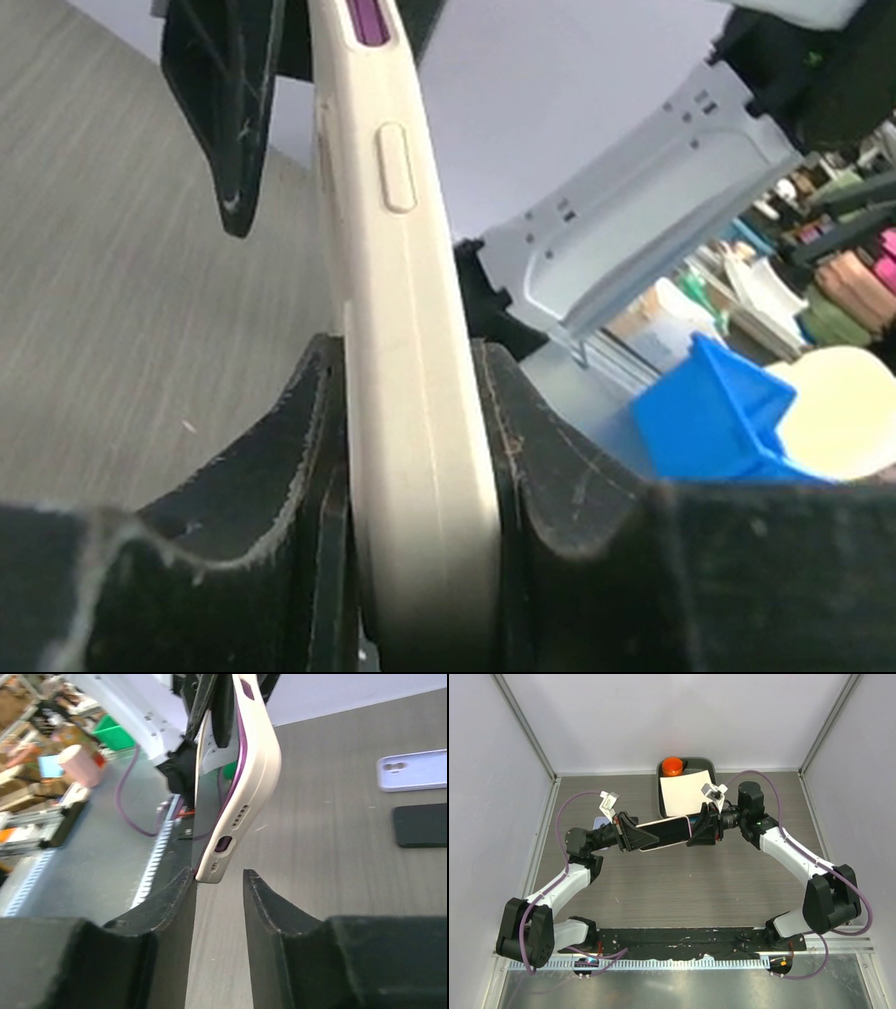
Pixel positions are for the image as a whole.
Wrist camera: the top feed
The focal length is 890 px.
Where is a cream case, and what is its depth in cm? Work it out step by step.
Position in the image: (396, 287)
Edge pixels: (344, 347), (465, 336)
Apparent size = √((465 - 344)² + (347 - 336)²) = 121 px
Physical size ≈ 1.3 cm
Distance from the camera = focal length × physical size / apparent size = 890 × 1.3 / 121 = 9.6 cm
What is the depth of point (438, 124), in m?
0.87
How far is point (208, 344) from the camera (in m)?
0.57
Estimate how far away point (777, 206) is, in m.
1.49
